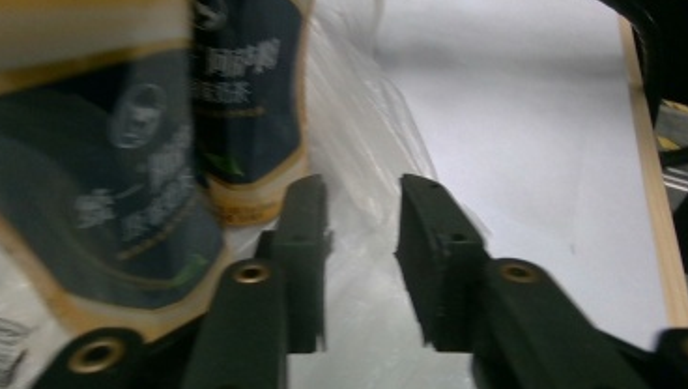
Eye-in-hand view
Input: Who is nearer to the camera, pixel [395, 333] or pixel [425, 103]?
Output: Pixel [395, 333].
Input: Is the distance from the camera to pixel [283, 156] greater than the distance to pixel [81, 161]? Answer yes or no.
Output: Yes.
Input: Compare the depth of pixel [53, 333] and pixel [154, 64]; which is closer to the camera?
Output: Pixel [154, 64].
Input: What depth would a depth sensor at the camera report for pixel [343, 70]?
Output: 24.7 cm.
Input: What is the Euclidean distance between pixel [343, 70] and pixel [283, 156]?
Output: 11.5 cm.
